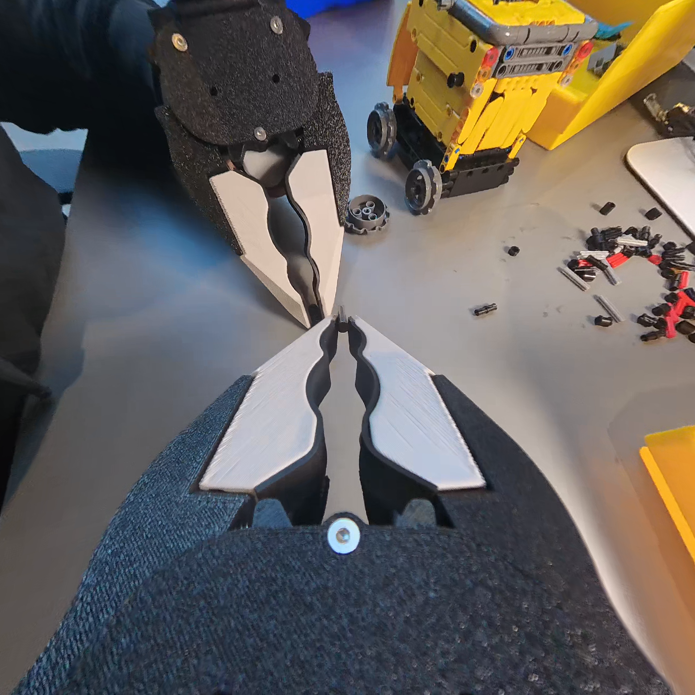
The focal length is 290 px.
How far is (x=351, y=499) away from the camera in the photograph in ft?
0.549

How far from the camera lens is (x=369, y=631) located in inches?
1.63

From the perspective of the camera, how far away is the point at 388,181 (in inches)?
10.65

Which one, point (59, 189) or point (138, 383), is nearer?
point (138, 383)

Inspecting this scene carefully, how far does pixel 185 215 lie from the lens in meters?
0.249

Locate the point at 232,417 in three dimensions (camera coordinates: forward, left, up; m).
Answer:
(0.080, 0.032, -0.019)

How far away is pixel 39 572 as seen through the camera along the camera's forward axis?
0.151 metres

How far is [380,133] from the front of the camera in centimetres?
26.0

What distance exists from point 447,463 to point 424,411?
0.017 metres

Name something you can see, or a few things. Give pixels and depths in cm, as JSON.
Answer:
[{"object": "yellow brick vehicle", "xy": [484, 94], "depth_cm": 19.6}]

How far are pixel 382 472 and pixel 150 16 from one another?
0.203 m

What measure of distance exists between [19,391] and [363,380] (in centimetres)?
21.8

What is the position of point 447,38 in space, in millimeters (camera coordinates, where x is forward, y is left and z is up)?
(190, -65, 201)

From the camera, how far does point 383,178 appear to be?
0.271 metres

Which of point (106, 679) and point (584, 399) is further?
point (584, 399)

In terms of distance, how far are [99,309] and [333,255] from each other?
176 mm

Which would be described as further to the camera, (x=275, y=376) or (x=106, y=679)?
(x=275, y=376)

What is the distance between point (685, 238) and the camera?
0.820 feet
